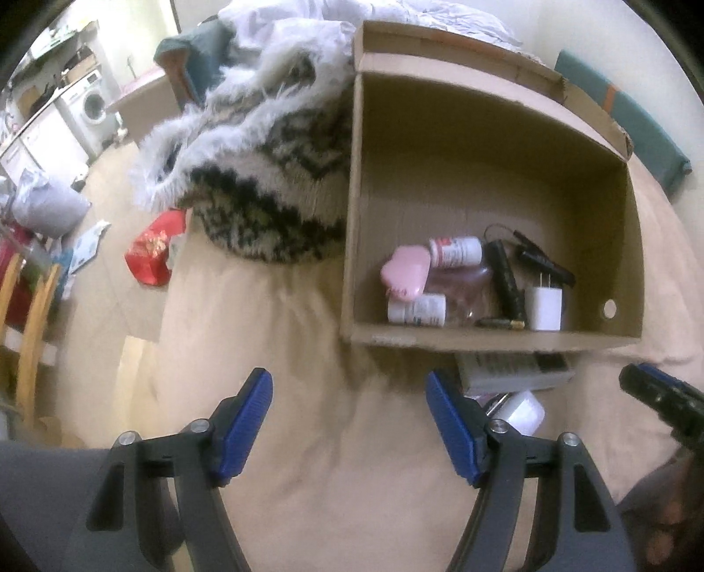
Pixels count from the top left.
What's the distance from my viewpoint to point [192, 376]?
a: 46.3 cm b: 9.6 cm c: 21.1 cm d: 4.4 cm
c: 21.1 cm
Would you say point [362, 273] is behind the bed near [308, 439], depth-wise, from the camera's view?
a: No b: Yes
b: Yes
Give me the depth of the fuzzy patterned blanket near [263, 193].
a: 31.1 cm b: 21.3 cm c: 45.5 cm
b: 21.3 cm
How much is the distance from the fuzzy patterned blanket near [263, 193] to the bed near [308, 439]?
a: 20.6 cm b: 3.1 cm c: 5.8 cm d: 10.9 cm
a: 20.6 cm
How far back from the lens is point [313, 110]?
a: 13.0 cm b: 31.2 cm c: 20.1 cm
c: 20.1 cm
